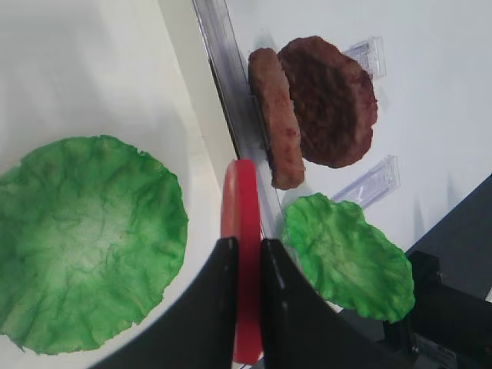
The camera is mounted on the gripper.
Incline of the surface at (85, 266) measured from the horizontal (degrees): 2 deg
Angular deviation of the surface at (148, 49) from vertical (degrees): 90 deg
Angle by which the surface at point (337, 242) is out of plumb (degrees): 8 deg
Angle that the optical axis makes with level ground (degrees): 51 deg
